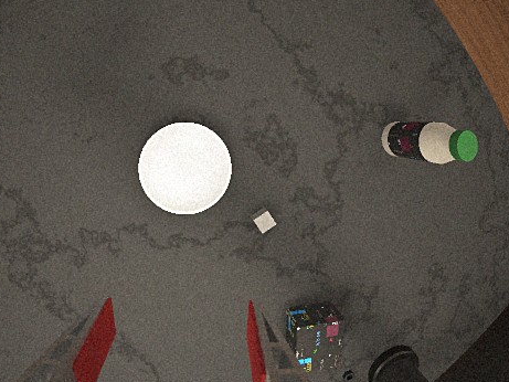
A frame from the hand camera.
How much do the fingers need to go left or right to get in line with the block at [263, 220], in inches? 2.6 in right, more or less.
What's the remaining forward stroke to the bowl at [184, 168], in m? Approximately 0.299 m.
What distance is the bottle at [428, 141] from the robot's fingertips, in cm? It measures 32.2 cm.
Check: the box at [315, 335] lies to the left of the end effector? nope
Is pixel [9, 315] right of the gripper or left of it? Confirmed: left.
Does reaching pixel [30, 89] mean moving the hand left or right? left
